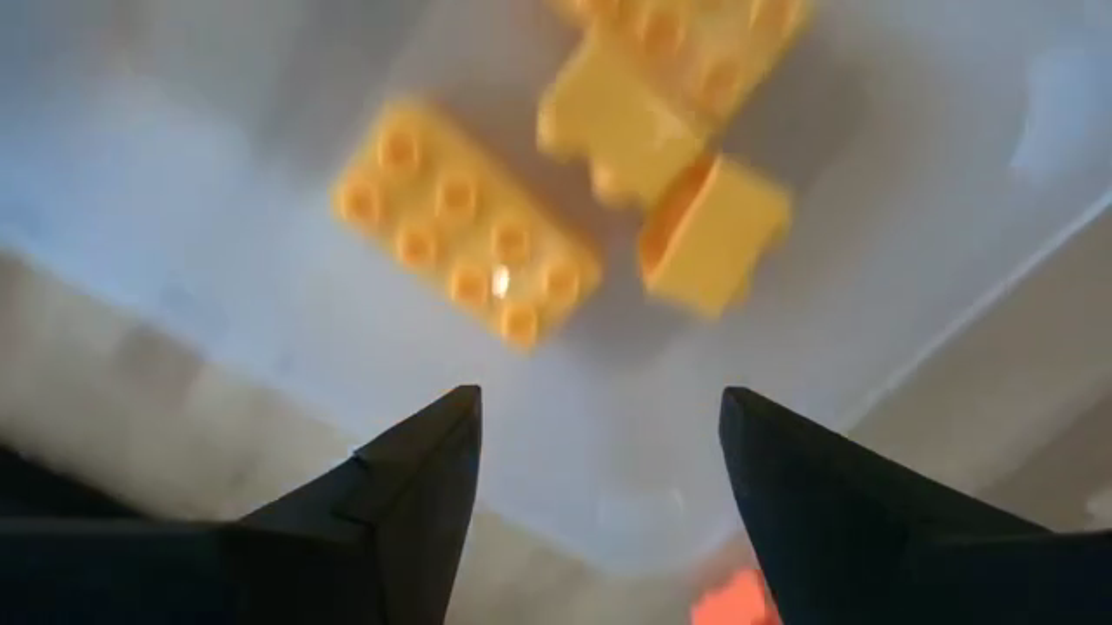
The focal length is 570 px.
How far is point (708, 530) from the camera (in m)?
0.20
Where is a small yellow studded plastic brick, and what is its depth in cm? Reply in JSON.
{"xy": [426, 197], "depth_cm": 13.3}
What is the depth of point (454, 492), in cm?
8.4
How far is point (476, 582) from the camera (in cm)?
21.8
